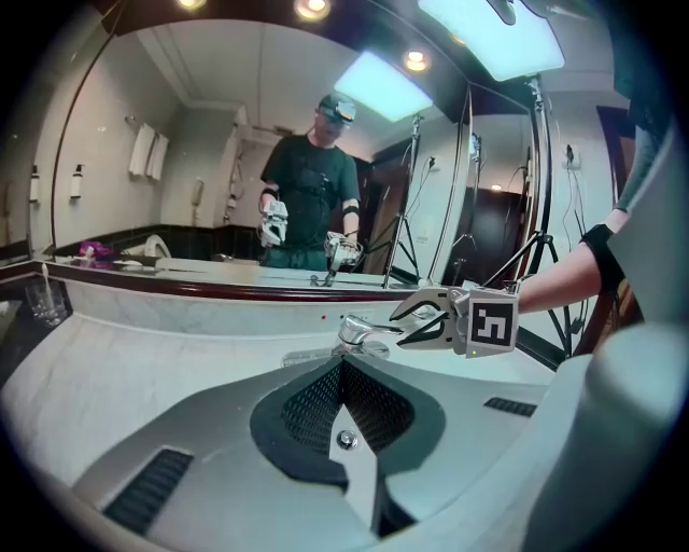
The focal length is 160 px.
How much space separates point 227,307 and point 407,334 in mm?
517

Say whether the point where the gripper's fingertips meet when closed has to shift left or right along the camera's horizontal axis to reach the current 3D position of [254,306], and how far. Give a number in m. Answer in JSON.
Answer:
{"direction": "left", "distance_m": 0.195}

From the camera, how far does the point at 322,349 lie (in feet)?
1.180

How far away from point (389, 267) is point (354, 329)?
424 mm

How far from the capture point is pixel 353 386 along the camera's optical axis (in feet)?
0.301

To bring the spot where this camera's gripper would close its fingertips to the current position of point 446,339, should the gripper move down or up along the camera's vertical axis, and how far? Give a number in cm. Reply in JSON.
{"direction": "down", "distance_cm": 5.0}

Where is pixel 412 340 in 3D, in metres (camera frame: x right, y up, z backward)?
(0.123, -0.115, -0.254)

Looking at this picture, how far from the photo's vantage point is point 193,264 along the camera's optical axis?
642 mm

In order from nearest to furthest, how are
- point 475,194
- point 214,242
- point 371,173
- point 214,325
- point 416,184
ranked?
point 214,325, point 475,194, point 416,184, point 214,242, point 371,173

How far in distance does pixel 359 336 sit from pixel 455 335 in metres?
0.176

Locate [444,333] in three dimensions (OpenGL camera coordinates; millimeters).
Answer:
(160, -94, -220)

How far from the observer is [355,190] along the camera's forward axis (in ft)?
2.882

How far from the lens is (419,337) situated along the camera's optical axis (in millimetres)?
249

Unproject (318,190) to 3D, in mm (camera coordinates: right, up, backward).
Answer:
(-129, 458, -830)

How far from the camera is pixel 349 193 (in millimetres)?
866

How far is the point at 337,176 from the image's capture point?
2.810 ft

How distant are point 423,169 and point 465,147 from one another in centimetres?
32.9

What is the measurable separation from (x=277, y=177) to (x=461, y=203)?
3.407 ft

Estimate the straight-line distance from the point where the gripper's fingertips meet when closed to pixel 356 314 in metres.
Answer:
0.345

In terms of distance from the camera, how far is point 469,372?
1.127 feet

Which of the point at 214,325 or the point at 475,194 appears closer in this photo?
the point at 214,325

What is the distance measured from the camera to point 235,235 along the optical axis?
1872mm

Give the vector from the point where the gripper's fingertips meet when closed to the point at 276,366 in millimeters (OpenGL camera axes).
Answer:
(-139, -133, -176)

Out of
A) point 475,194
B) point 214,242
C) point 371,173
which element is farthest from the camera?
point 371,173

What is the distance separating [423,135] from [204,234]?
7.139 feet

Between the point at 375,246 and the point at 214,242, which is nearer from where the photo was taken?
the point at 375,246

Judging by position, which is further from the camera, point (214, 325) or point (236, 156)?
point (236, 156)
